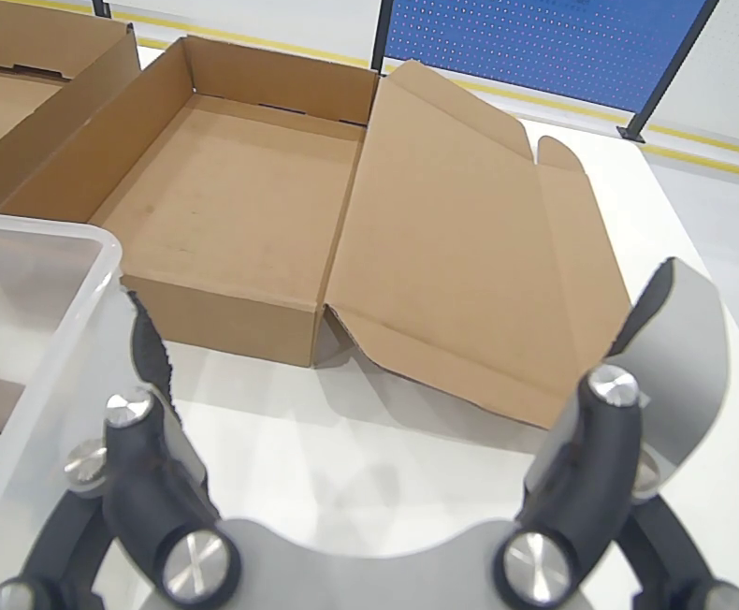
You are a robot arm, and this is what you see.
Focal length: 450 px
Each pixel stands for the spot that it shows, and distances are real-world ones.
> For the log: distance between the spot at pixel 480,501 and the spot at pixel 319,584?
Approx. 24.1cm
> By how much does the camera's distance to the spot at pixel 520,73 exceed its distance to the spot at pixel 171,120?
Approx. 176.2cm
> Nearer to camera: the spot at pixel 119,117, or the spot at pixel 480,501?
The spot at pixel 480,501
